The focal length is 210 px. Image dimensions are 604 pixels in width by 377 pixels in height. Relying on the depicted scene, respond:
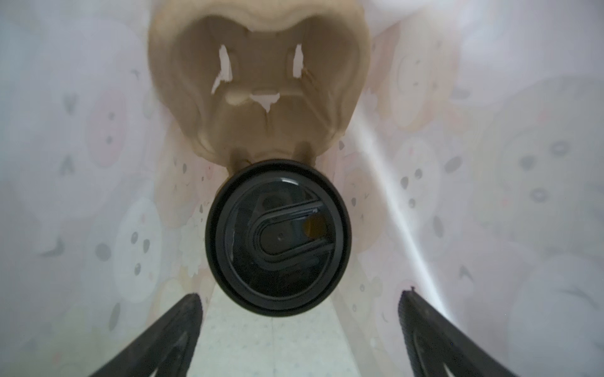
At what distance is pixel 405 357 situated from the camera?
30.7cm

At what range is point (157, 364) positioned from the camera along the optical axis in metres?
0.07

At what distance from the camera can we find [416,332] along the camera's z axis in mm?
82

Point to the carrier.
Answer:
(258, 82)

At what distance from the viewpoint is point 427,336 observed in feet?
0.25

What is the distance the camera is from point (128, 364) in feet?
0.19

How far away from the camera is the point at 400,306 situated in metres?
0.09

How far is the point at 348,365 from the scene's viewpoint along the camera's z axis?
328 mm

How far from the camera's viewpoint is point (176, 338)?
7.8 cm
